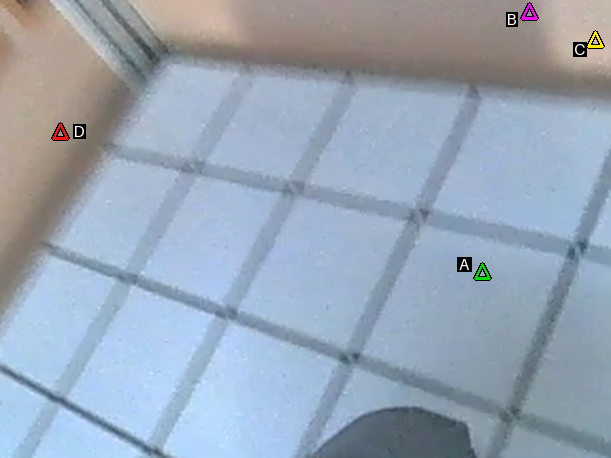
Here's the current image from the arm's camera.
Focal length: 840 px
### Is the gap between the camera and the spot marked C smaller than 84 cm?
Yes

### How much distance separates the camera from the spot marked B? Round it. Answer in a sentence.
I'd estimate 50 cm.

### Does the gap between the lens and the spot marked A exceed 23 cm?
Yes

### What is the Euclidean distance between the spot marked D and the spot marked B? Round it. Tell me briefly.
Just about 42 cm.

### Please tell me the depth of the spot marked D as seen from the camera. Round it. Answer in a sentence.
That's 73 cm.

